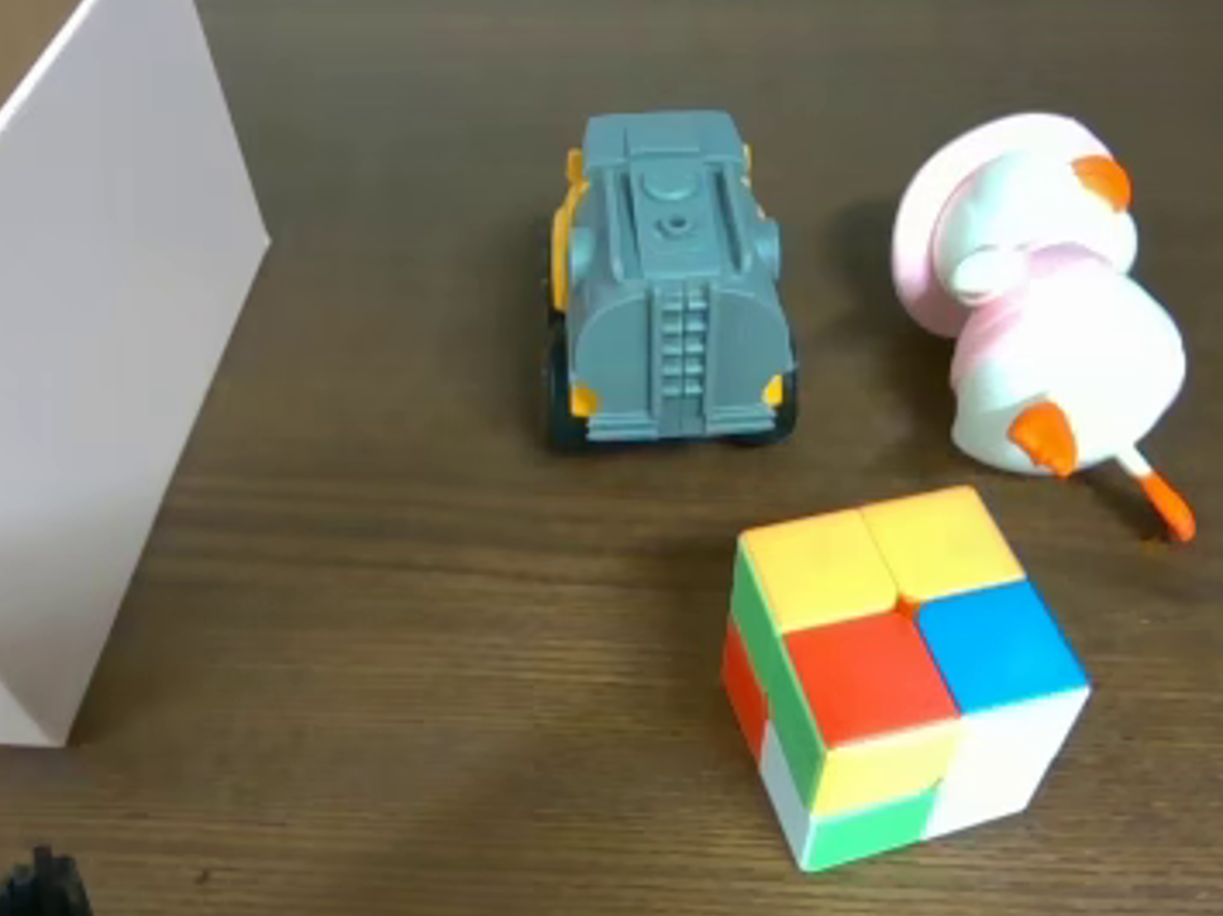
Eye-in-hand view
If a sideways scanning beam hits the coloured cube seen at [904, 676] after the grey toy truck, is it travelling toward the left or right? right
Suppose the coloured cube seen at [904, 676] is dragged straight away from the grey toy truck. Which way does it move in the camera's view, left or right? right
